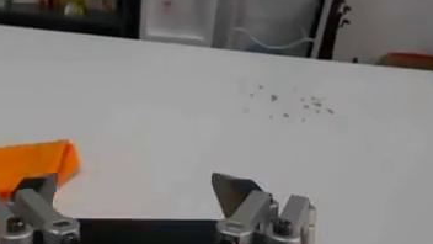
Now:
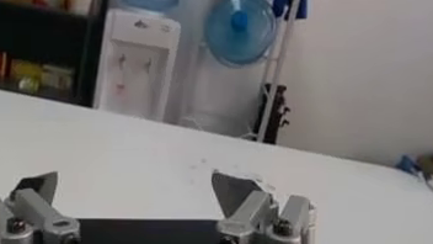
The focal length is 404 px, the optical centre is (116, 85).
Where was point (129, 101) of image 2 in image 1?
[177, 17]
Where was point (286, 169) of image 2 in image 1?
[348, 87]
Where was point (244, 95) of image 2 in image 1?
out of view
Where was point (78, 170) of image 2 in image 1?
[135, 109]
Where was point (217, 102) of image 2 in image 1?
[269, 8]
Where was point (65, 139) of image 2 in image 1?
[120, 77]
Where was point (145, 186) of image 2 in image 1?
[203, 120]
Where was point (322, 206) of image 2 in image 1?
[389, 125]
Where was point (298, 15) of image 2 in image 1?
out of view
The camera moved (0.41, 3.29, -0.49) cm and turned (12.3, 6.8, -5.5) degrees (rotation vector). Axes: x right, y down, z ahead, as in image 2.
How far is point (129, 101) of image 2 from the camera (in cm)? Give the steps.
In image 1: (177, 17)
Lens distortion: small
Corrected for the turn = (177, 17) rotated by (-12.3, -6.8, 5.5) degrees = (130, 108)
Parallax in y = 108 - 101 = 7 px, too small to triangulate
Depth by eye: about 170.8 cm
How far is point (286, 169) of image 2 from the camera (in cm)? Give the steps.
In image 1: (348, 87)
Lens distortion: small
Corrected for the turn = (348, 87) rotated by (-12.3, -6.8, 5.5) degrees = (288, 192)
Parallax in y = 192 - 169 = 23 px
Pixels from centre = 192 - 85 = 107 px
Depth = (focal length * move down - pixels from centre * move ahead) / parallax = (404 * 3.29 - 107 * (-0.49)) / 23 = (1329.16 - (-52.43)) / 23 = 1381.59 / 23 = 60.1 cm
